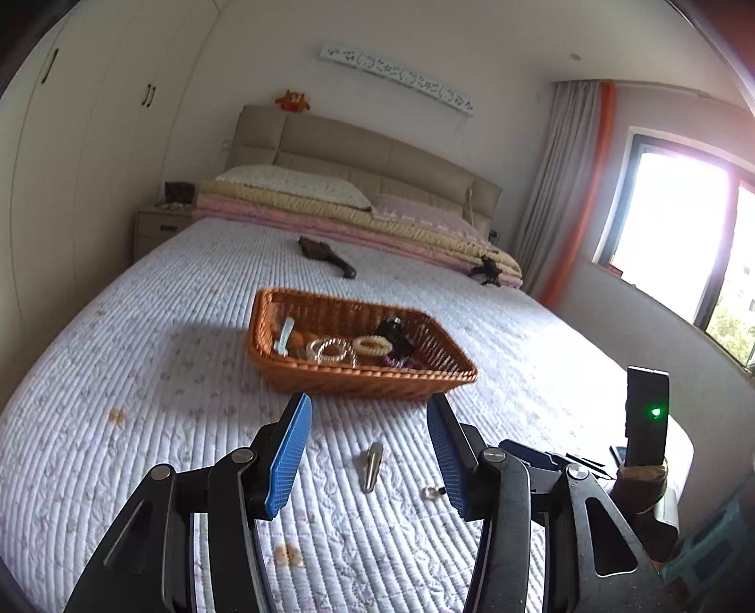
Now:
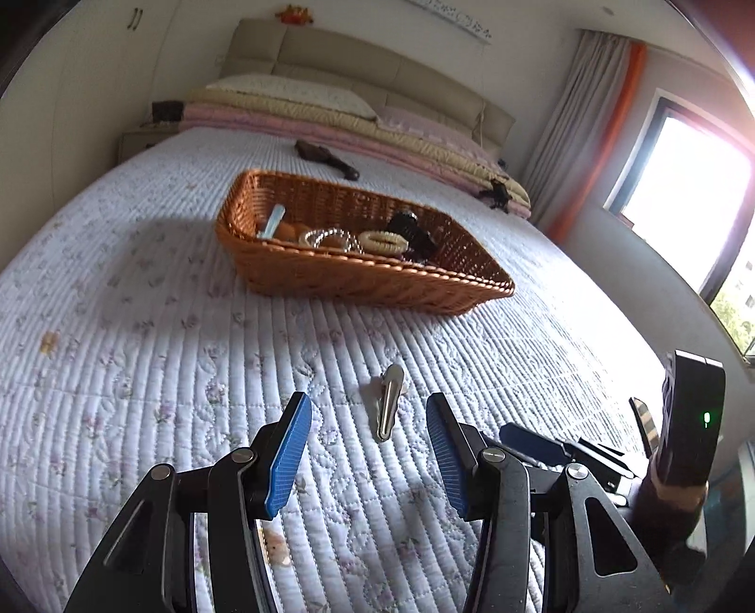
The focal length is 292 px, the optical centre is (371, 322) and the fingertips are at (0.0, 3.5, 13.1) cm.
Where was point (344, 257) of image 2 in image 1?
[339, 369]
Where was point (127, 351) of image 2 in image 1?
[185, 429]
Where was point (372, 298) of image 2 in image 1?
[363, 392]
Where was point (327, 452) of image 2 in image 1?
[329, 498]
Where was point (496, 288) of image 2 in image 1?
[459, 378]
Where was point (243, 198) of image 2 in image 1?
[263, 317]
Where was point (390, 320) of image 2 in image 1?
[377, 409]
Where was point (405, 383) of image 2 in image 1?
[386, 454]
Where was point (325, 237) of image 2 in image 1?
[326, 347]
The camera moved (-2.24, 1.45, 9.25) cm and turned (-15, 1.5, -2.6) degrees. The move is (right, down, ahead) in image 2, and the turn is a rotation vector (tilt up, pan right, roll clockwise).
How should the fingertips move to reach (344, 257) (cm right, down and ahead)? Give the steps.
Match in image 1: (339, 369)
Lens distortion: too large to triangulate
Depth ≈ 19.6 cm
Right of the camera = (x - centre x) * depth / focal length = (344 - 371) * 19.6 / 292 = -1.8 cm
Down from the camera = (y - centre y) * depth / focal length = (257 - 322) * 19.6 / 292 = -4.4 cm
Offset = (right, down, depth) - fingertips = (-1.8, -4.4, 19.6) - (0.0, 3.5, 13.1) = (-1.8, -7.9, 6.5) cm
Between the fingers? no
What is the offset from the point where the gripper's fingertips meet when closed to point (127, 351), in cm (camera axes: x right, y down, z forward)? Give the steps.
Match in image 1: (185, 429)
Lens distortion: too large to triangulate
Depth ≈ 14.4 cm
Right of the camera ≈ -16.3 cm
Down from the camera ≈ 2.0 cm
Offset = (right, down, depth) - fingertips = (-16.3, 2.0, 14.4) - (0.0, 3.5, 13.1) = (-16.3, -1.5, 1.3) cm
Between the fingers? no
